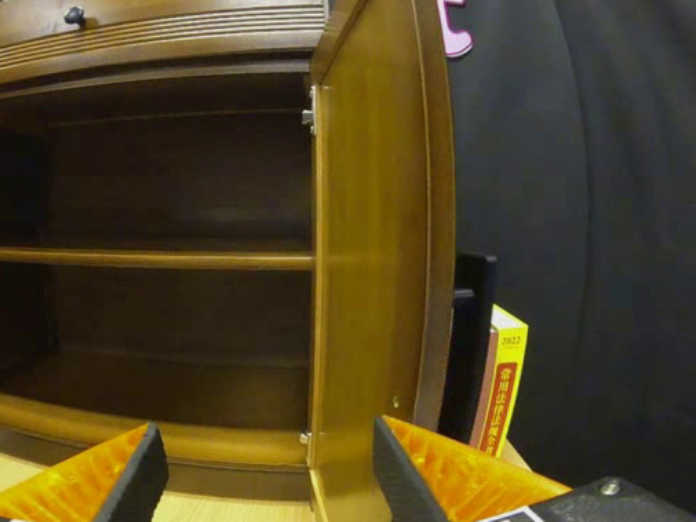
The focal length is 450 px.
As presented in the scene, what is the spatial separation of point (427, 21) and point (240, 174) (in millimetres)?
657

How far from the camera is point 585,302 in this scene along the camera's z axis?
3.384 ft

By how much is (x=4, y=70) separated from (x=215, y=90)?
0.961 feet

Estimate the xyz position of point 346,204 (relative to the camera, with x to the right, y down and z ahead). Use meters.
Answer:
(0.000, -0.046, 0.315)

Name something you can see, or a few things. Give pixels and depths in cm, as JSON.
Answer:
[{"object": "shoe cabinet", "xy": [148, 44], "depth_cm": 40.4}]

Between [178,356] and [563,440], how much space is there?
1031 mm

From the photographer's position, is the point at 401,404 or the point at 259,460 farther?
the point at 259,460

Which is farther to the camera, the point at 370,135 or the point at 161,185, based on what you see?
the point at 161,185

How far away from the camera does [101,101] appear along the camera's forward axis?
51.7 centimetres

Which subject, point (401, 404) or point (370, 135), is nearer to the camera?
point (401, 404)

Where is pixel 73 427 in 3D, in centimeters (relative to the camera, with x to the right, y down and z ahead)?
(-36.7, 28.1, 49.3)

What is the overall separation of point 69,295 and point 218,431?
51.6 centimetres

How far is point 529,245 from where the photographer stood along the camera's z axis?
1023 mm

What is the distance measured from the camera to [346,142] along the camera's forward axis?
30.8 centimetres

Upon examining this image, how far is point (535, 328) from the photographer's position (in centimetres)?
104.2

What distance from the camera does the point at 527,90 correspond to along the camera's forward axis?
981 millimetres

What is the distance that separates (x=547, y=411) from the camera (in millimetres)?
1059

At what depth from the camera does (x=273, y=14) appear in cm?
41.2
